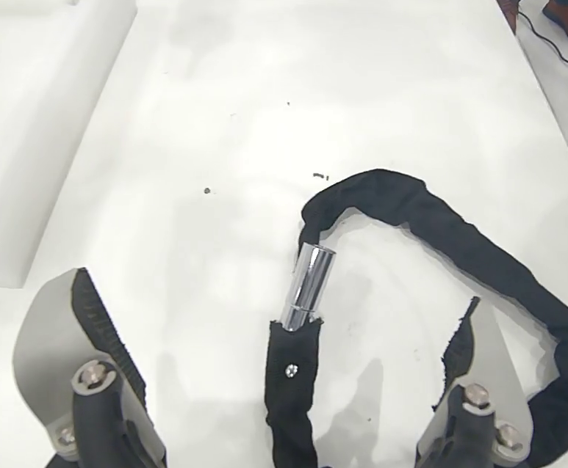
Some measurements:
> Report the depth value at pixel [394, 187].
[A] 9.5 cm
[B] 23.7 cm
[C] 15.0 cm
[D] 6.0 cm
[B] 23.7 cm
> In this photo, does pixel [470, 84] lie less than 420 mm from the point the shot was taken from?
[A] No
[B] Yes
[B] Yes
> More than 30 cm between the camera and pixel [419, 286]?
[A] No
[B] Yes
[A] No
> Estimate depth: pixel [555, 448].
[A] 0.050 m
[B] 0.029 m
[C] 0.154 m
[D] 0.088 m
[C] 0.154 m
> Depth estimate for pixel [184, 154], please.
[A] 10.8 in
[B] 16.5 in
[A] 10.8 in
